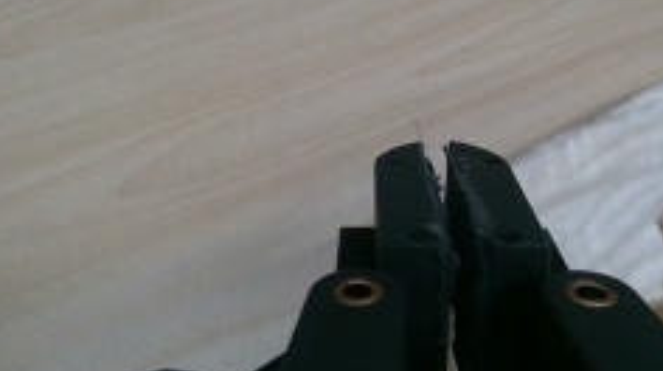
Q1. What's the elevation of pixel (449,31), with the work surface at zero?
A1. 0.0 centimetres.

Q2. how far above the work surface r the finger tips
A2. 5.4 centimetres.

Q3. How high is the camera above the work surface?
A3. 14.9 centimetres.

